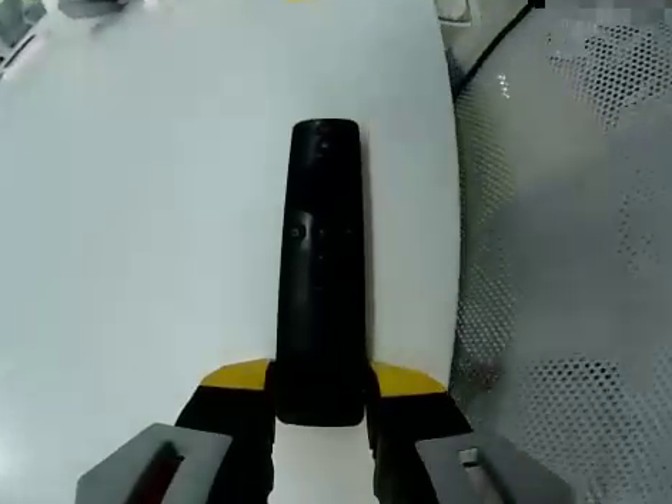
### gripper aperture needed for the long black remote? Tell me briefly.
In reality, the long black remote is 3.6 centimeters wide.

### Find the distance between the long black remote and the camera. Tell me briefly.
Relative to the camera, the long black remote sits at a depth of 10.8 centimeters.

